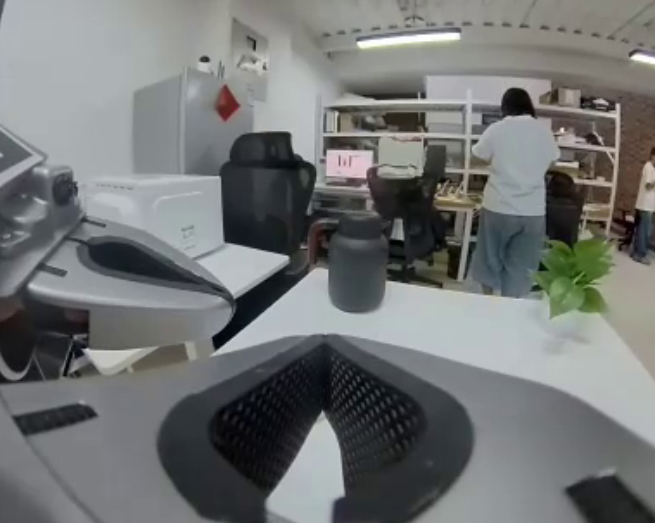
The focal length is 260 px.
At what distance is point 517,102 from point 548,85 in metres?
3.063

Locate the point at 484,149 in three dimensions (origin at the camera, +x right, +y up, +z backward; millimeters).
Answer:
(935, 618, -1289)

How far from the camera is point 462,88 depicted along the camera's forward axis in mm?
3136

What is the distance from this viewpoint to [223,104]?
111.8 cm

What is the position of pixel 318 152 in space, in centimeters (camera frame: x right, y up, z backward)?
(-11.6, 143.1, -323.2)

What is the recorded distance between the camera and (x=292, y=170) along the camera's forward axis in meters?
1.146

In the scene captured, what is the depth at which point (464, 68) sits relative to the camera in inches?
104.59

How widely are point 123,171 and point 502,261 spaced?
236.7 centimetres

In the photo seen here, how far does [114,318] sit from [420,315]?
58.0 cm

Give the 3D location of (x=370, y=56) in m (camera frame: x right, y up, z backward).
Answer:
(0.650, 2.944, -2.987)

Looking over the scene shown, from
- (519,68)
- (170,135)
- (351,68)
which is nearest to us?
(170,135)

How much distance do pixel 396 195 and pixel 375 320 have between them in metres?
1.319

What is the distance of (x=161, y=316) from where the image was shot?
0.358 ft

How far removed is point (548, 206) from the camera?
148.4cm

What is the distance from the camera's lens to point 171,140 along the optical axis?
1029 mm

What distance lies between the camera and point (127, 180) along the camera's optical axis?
1.914 ft

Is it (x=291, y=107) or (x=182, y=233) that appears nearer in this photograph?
(x=182, y=233)

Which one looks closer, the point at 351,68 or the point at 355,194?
the point at 355,194

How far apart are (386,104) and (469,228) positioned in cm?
192.0

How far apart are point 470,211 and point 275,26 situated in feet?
7.963

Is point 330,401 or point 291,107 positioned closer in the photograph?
point 330,401

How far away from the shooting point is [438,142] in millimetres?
2937

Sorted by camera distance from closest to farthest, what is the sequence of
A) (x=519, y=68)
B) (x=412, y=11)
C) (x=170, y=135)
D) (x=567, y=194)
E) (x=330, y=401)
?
(x=330, y=401) < (x=170, y=135) < (x=567, y=194) < (x=412, y=11) < (x=519, y=68)
